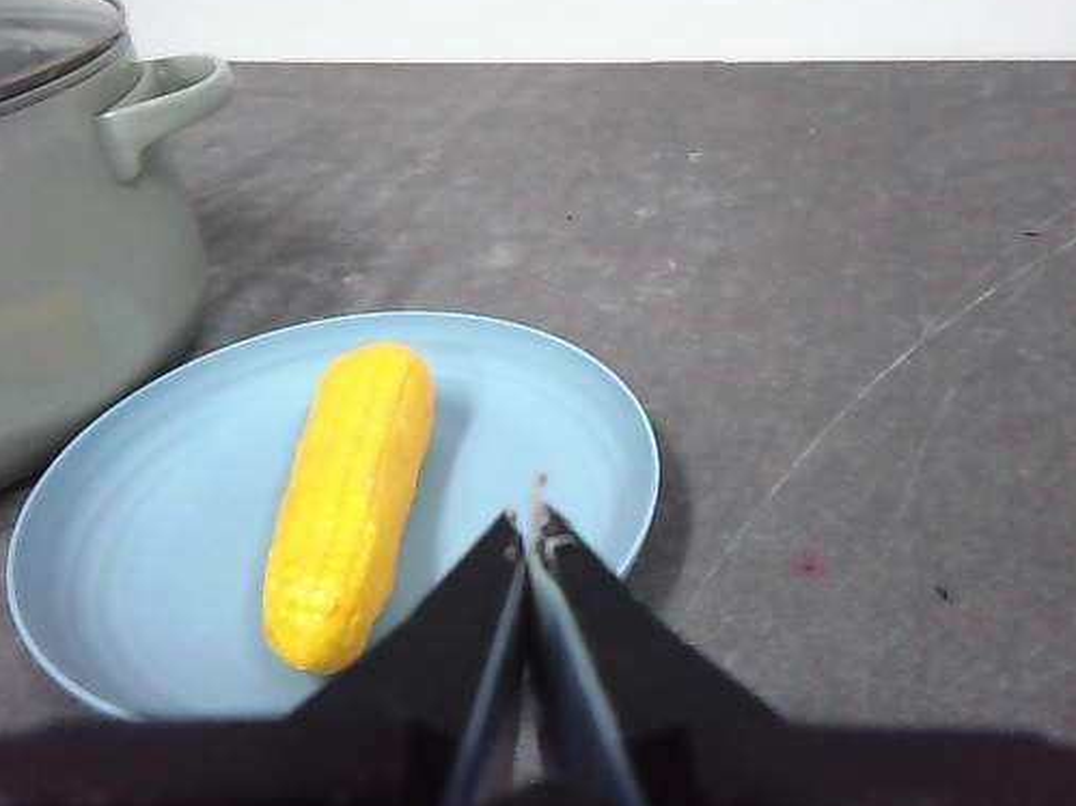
Operator: For the longest reach from an image edge to the corn, should the arm enter from the right or left edge?
(a) left
(b) right
Robot: b
Operator: In a horizontally flipped print of this photo, which half, right or left, should you tell a friend to check for the corn?
(a) right
(b) left
Robot: a
